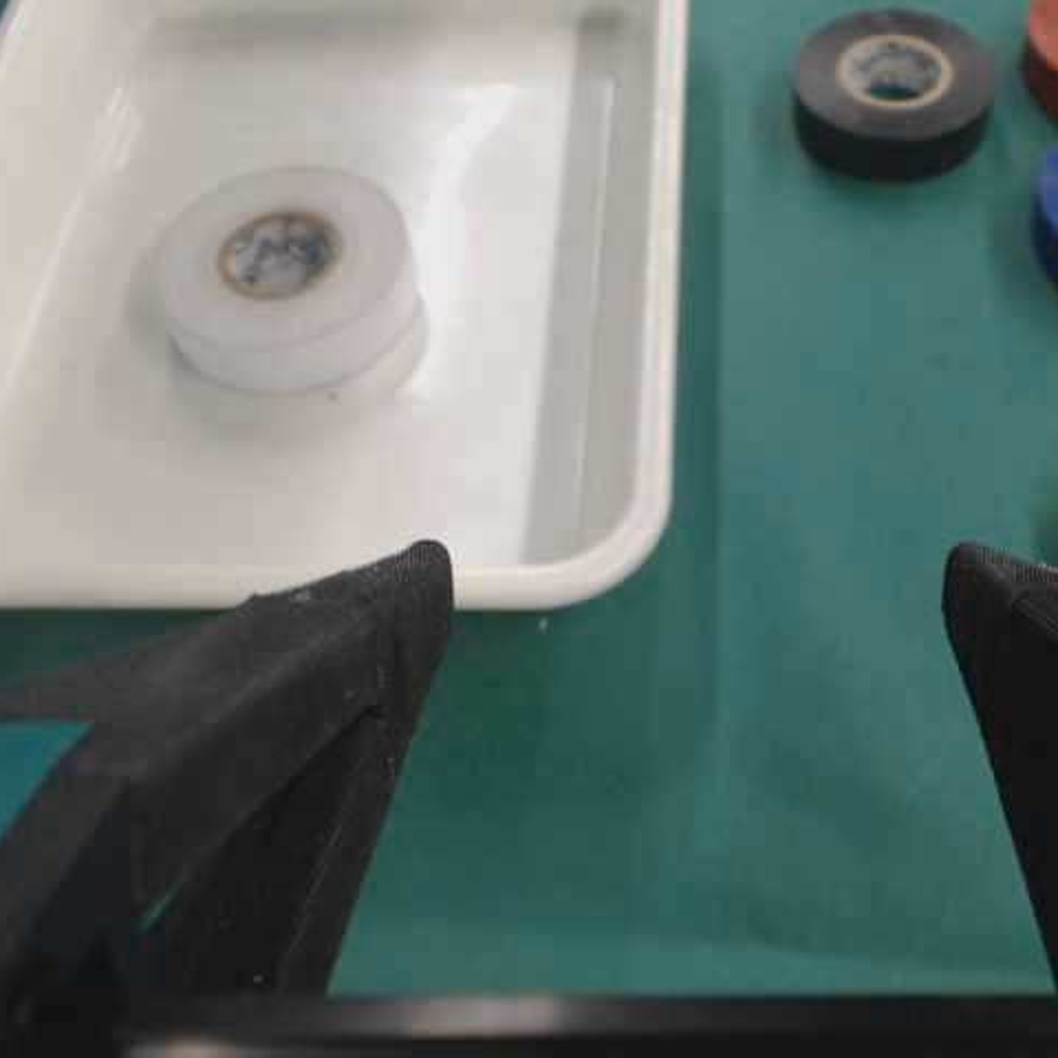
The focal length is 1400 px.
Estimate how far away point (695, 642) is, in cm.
36.5
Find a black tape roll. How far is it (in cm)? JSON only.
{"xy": [893, 82], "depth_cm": 47.2}
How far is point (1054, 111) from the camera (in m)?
0.471
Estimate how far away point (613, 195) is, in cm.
44.8
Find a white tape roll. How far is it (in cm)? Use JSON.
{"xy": [285, 274], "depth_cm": 42.4}
